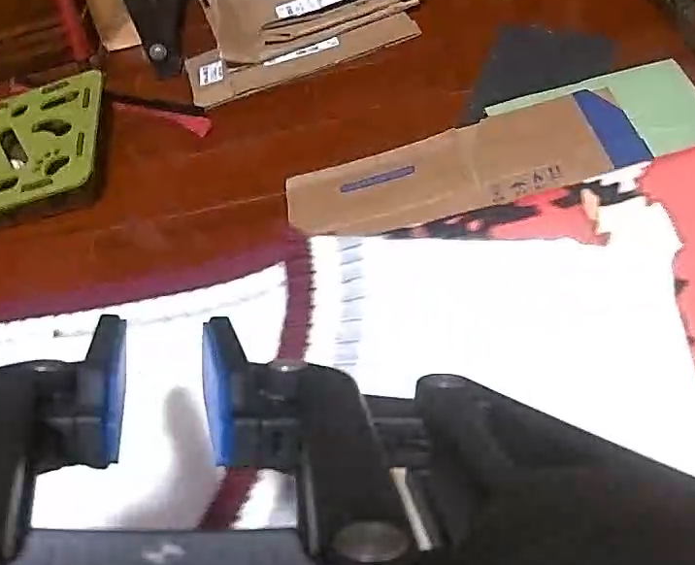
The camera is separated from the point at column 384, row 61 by 108 centimetres.
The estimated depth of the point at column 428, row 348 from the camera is 19 centimetres.
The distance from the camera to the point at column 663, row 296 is 18 centimetres.
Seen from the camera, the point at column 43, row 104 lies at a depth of 110 centimetres.
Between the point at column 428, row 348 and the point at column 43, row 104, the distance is 110 centimetres.
